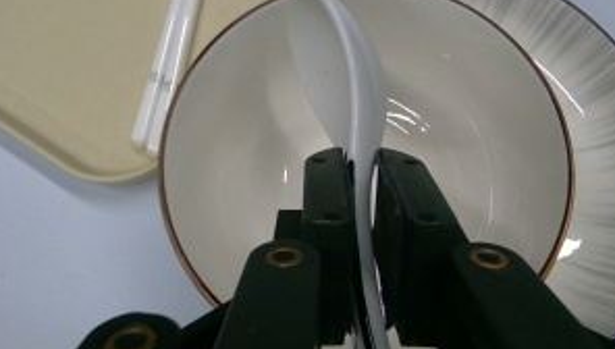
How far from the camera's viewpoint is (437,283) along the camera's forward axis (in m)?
0.08

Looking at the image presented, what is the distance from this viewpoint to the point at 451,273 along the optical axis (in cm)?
7.4

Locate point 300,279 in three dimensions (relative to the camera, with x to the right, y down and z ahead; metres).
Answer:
(-0.001, 0.016, 0.070)

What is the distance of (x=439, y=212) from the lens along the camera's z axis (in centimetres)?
8.2

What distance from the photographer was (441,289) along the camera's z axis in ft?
0.27

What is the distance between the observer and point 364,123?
13.9 cm

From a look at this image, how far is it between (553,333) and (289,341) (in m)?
0.03

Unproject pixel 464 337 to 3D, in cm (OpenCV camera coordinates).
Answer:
(2.5, 2.6, 7.1)

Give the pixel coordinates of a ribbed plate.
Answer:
[609,129]

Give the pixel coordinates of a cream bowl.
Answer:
[246,140]

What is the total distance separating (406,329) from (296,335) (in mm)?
36

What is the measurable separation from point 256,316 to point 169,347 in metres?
0.01

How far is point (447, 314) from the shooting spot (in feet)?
0.26

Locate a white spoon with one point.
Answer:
(339, 55)

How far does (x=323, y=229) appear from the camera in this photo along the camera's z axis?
8.4cm

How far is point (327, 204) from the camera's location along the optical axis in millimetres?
90
